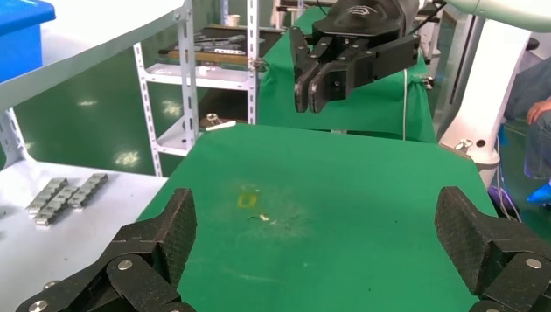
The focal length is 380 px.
What is the distance between the camera and the spot at (194, 170), in metres? No need to be exact. Just the number.
=> 0.7
What is the distance between the camera and the spot at (212, 305), in metres? No need to be exact. Just the number.
=> 0.5
What is the distance between the camera and the spot at (313, 217), in metres? No need to be exact. Just the number.
=> 0.6
What is the distance between the camera and the spot at (205, 79), in metres? No need to be exact. Just the number.
=> 1.4
What is the distance between the camera and the spot at (43, 114), in metres? No need to be exact. Just the number.
=> 2.7
What is the distance between the camera and the spot at (529, 78), in metres? No need to be exact. Just the number.
=> 1.9
How far apart, point to point, are the spot at (313, 217) and the spot at (205, 79), in metres? No need to be exact. Just the number.
=> 0.9
